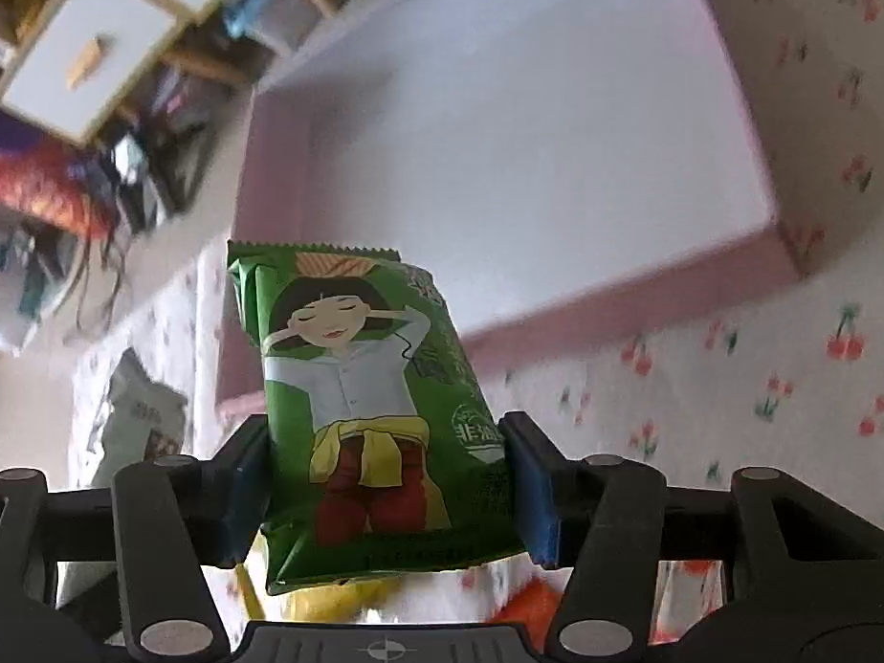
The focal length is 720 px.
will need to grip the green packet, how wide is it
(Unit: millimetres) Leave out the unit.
41
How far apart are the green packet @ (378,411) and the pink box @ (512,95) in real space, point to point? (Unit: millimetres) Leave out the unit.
232
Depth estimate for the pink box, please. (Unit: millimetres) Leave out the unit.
327
